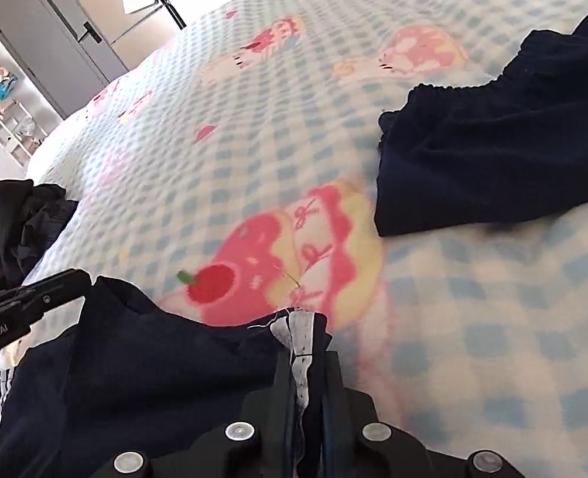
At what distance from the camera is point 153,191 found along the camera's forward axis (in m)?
0.372

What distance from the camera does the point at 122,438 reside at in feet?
0.480

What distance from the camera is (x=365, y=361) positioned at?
128 millimetres

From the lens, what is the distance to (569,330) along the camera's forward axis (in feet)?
0.319

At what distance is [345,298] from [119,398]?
0.129 meters

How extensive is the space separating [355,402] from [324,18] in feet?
2.047

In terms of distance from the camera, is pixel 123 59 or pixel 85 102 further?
pixel 85 102

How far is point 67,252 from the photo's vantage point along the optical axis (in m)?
0.406

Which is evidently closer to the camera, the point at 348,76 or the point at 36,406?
the point at 36,406

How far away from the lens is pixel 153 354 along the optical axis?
17.2cm

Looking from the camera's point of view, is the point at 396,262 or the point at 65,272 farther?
the point at 65,272

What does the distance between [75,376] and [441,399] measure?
0.200 meters

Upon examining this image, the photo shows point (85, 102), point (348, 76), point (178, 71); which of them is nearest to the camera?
point (348, 76)

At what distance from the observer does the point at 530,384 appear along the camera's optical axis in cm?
9.1

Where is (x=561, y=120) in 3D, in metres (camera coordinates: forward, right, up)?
(0.143, 0.139, 0.066)

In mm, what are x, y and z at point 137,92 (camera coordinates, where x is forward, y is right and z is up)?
(838, -415, 396)

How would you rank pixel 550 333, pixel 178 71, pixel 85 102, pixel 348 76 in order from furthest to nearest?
pixel 85 102 → pixel 178 71 → pixel 348 76 → pixel 550 333

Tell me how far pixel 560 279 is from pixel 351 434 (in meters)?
0.108

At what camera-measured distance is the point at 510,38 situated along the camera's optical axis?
0.790 ft

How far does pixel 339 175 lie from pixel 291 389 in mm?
166

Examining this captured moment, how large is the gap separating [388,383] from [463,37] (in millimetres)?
333

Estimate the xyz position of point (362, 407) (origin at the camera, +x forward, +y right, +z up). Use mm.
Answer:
(86, 18, -44)

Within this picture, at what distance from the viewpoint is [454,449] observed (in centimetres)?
8.7
